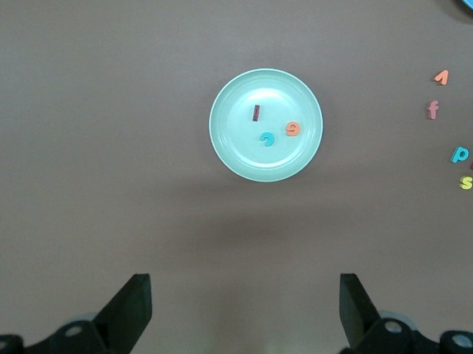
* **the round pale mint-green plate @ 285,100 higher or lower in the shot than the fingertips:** higher
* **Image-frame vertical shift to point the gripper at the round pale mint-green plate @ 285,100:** up
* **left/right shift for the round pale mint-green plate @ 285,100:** right 42 mm
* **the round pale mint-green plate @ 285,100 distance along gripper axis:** 418 mm
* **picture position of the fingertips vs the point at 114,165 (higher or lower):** lower
